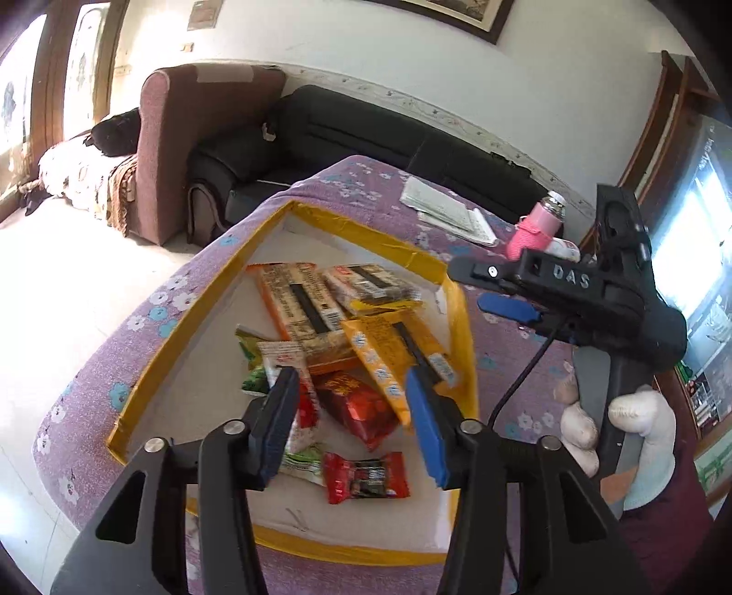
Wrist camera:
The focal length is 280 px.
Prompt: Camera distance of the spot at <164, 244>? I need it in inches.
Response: About 49.4 inches.

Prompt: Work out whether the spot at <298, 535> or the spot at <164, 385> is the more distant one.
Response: The spot at <164, 385>.

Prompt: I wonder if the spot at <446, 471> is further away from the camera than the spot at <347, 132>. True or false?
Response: False.

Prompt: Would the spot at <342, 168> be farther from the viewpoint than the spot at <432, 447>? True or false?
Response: True.

